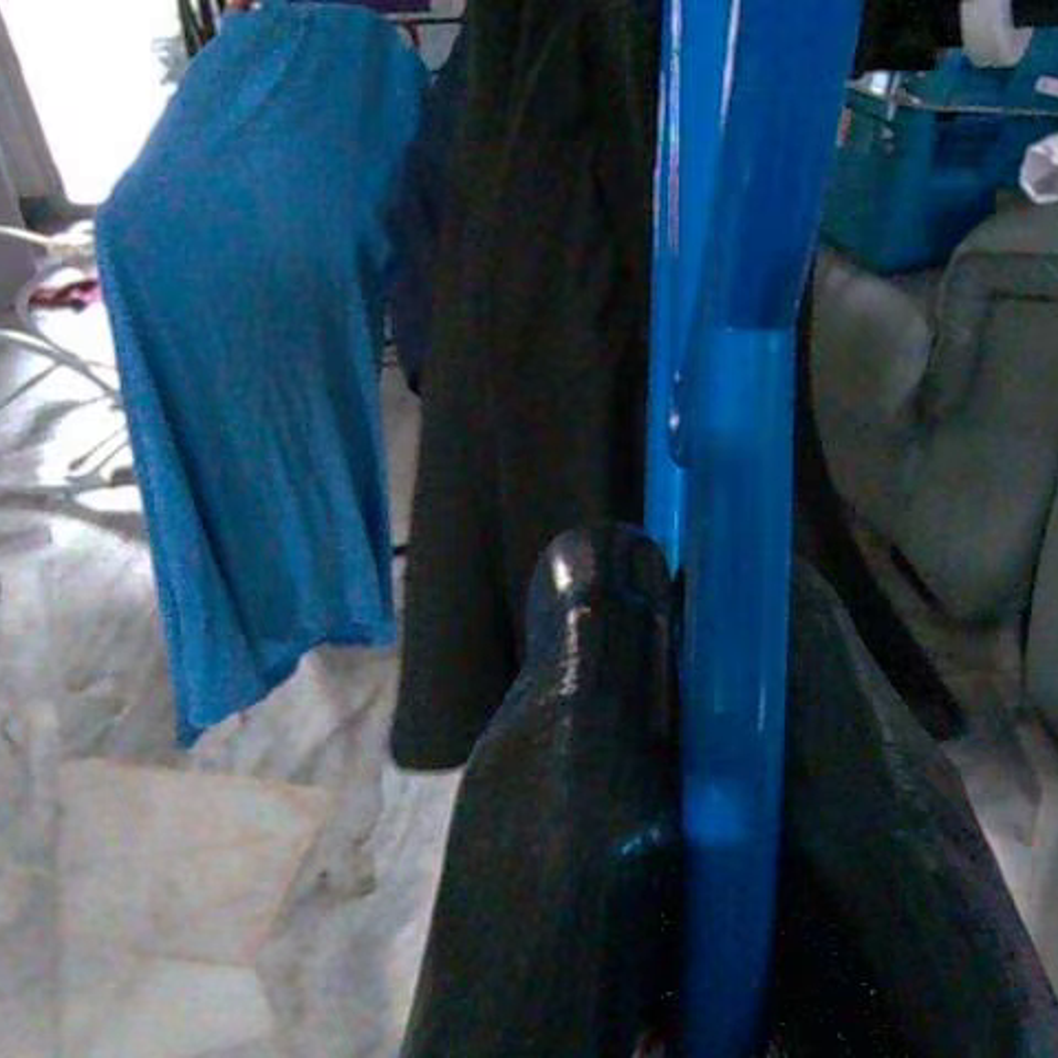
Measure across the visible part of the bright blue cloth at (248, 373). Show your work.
True size ~ 18.8 cm
Edge pixels: (119, 367), (376, 380)
Size in the image = sqrt((376 - 119)**2 + (380 - 367)**2) = 257 px
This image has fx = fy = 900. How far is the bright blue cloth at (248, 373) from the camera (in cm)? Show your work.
Depth = focal length * true size / size in the image = 900 * 18.8 / 257 = 65.8 cm
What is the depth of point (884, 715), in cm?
6.5
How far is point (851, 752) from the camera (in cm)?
6.1
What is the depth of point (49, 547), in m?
1.33
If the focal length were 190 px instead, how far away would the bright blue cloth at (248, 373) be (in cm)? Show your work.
Depth = focal length * true size / size in the image = 190 * 18.8 / 257 = 13.9 cm
